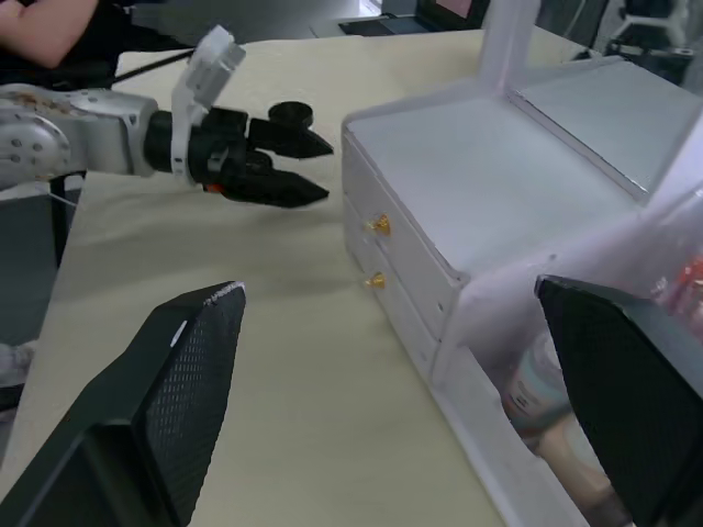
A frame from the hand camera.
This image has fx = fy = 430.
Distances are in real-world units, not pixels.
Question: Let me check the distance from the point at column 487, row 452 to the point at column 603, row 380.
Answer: around 20.4cm

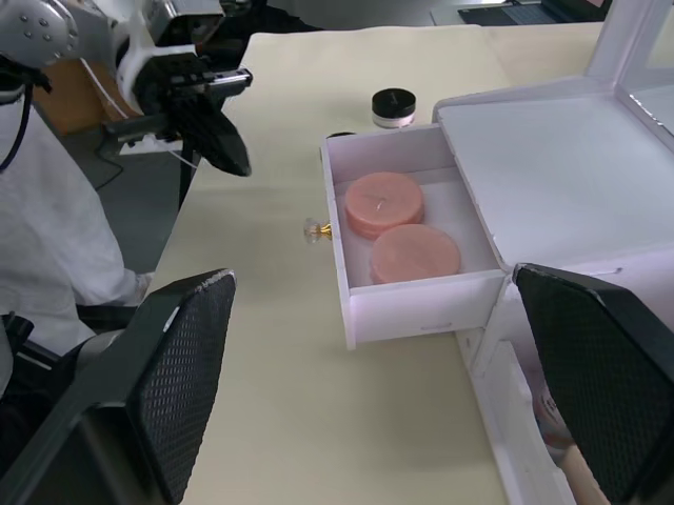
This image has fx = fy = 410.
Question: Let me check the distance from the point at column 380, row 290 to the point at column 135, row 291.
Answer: around 113.2cm

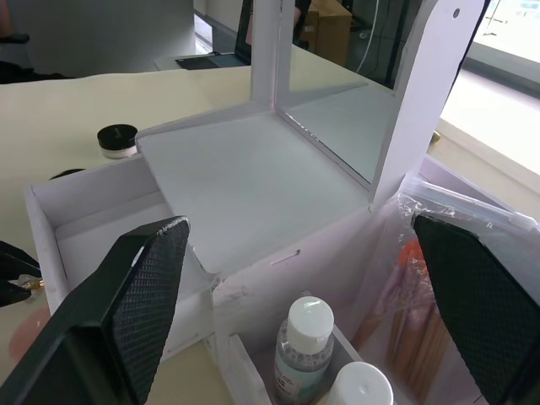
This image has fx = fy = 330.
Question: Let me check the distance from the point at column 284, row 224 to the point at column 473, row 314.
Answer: around 14.5cm

